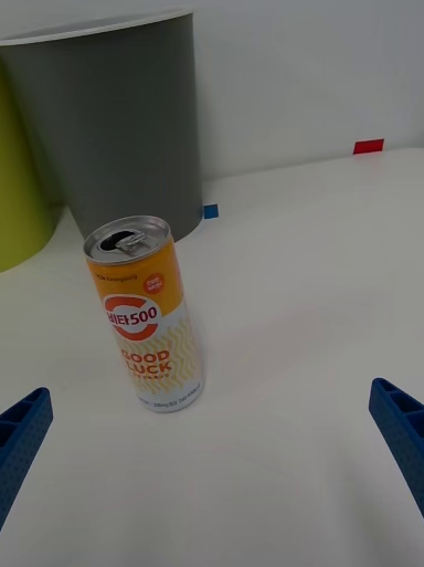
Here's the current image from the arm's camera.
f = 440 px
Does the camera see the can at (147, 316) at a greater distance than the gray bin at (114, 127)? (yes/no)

No

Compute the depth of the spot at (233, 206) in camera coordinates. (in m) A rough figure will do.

0.56

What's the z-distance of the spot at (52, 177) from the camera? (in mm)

596

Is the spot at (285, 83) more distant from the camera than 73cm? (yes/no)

No

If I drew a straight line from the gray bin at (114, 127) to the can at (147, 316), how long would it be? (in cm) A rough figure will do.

23

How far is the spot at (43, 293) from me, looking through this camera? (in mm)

459

